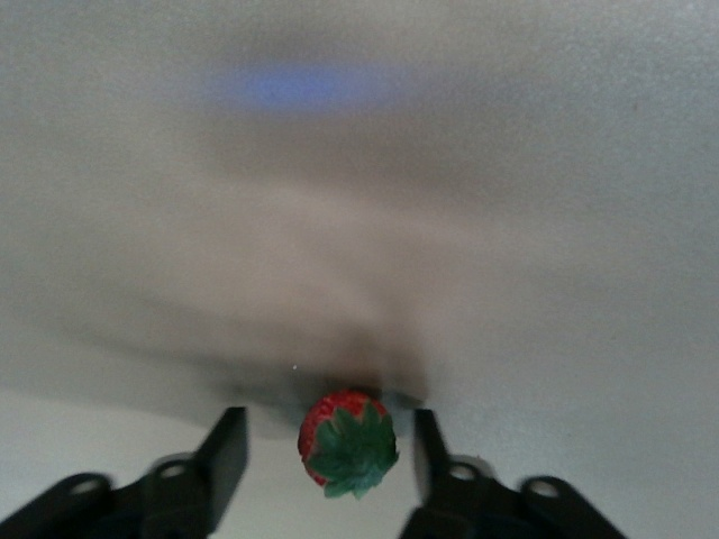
Looking at the picture, what's the actual width of the strawberry at <345, 444>? No need to be exact.
31mm
